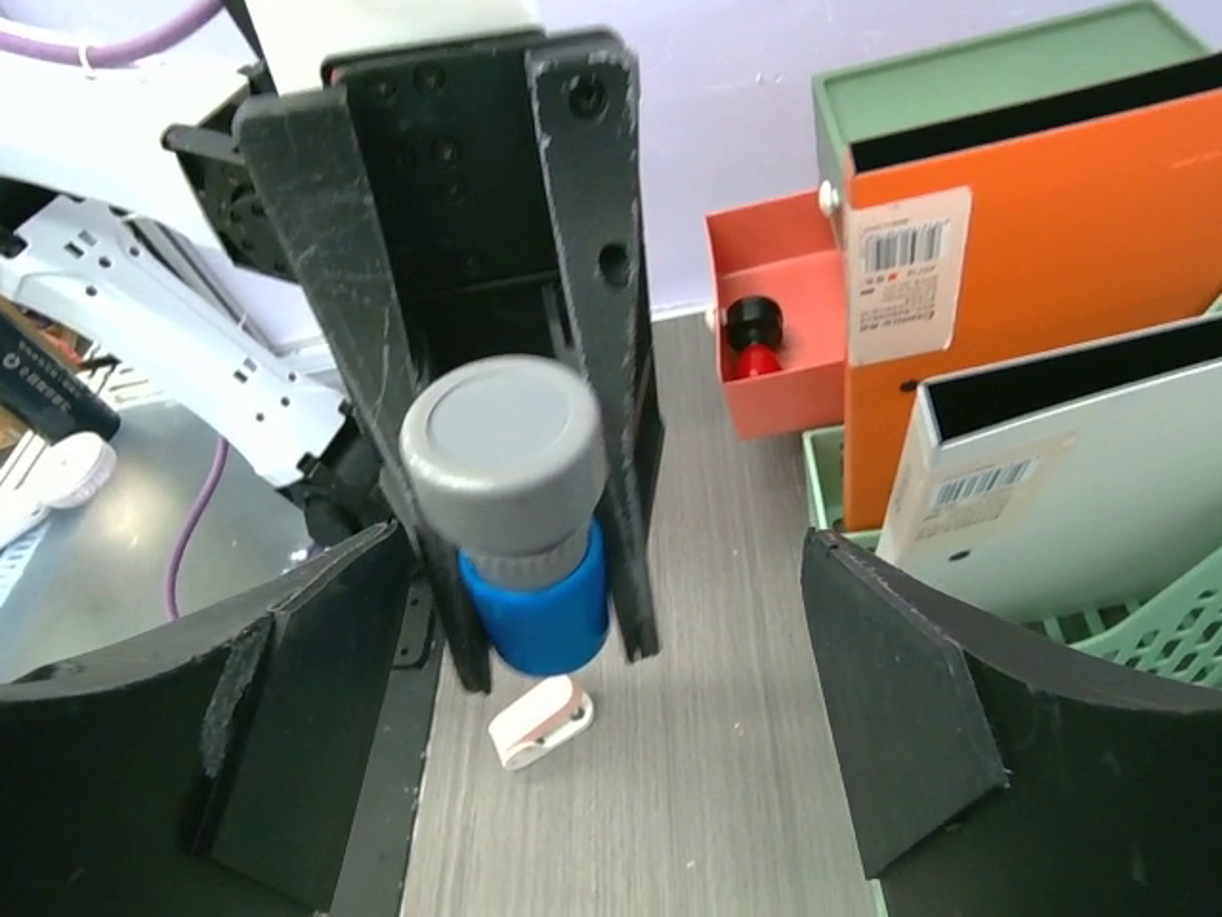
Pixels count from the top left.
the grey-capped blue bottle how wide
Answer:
2.6 centimeters
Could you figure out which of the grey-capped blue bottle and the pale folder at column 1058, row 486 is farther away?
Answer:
the pale folder
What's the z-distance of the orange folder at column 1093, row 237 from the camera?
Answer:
26.2 centimeters
